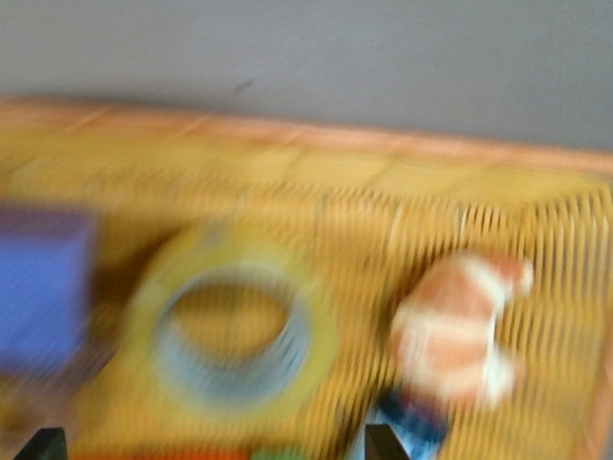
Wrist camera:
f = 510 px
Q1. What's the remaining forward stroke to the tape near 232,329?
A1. 0.149 m

